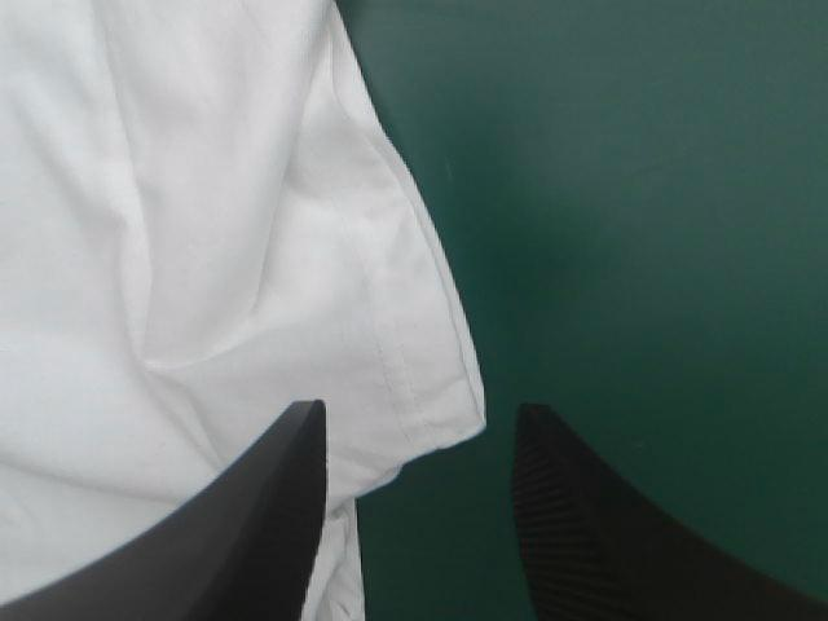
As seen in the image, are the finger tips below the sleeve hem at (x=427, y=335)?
yes
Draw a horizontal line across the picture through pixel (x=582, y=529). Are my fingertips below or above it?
above
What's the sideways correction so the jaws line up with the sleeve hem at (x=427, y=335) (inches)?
0.1 to the right
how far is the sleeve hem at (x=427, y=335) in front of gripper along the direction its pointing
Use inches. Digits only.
2.5
